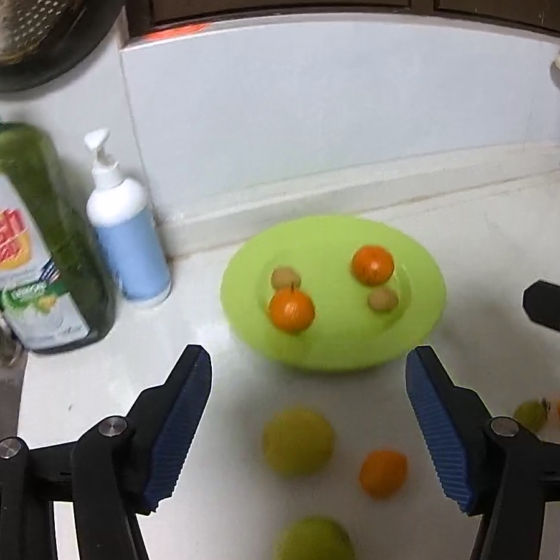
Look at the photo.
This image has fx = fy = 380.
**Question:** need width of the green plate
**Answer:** My estimate is 217 mm.

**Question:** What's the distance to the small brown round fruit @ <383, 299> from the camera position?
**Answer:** 346 mm from the camera.

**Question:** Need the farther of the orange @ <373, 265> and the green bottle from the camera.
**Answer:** I'd go with the orange.

